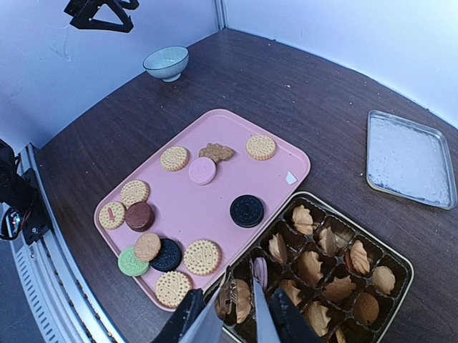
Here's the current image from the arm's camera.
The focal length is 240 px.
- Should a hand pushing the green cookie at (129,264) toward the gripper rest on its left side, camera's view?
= yes
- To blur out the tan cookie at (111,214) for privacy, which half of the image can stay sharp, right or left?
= right
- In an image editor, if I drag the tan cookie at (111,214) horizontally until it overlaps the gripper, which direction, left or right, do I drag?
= right
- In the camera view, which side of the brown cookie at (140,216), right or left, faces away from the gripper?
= left
